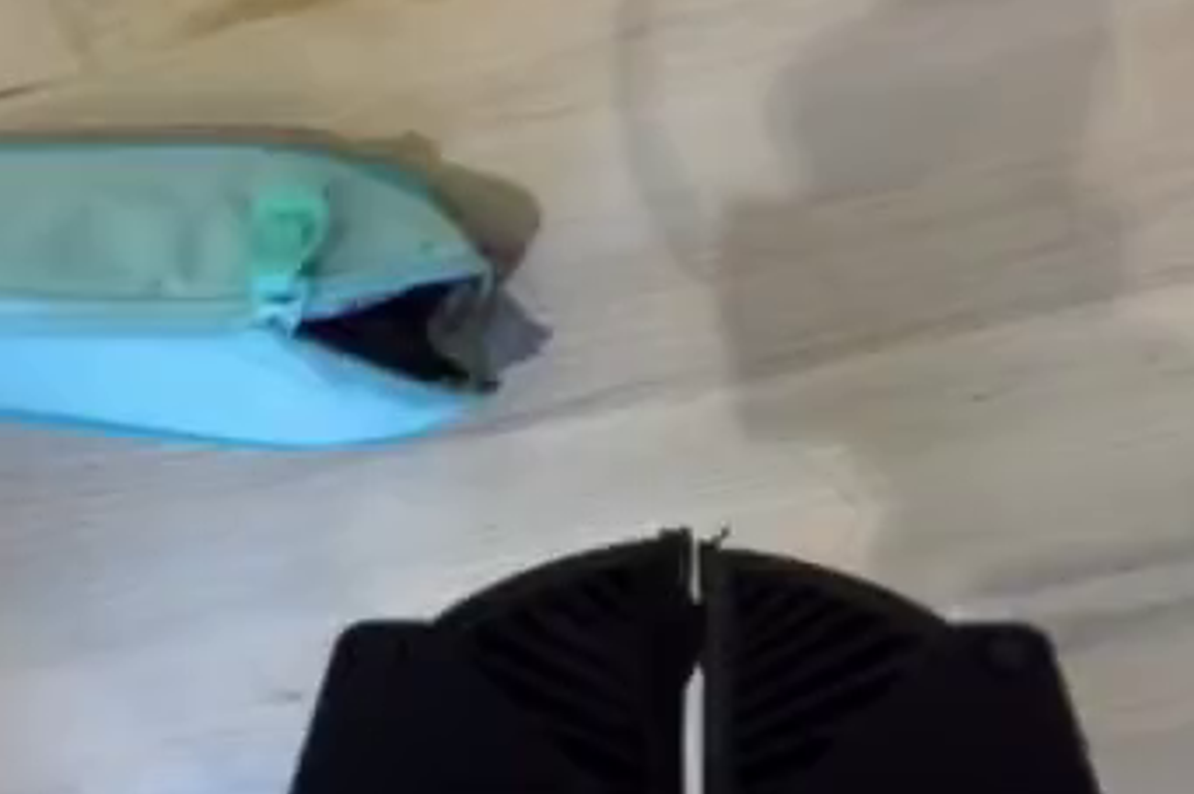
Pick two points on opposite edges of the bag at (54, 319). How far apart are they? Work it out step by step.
True size ≈ 8.0 cm
Edge pixels: (54, 138), (54, 424)
Apparent size = 424 - 138 = 286 px
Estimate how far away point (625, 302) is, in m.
0.39
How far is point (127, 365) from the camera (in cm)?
32.6
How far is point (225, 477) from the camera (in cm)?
41.8
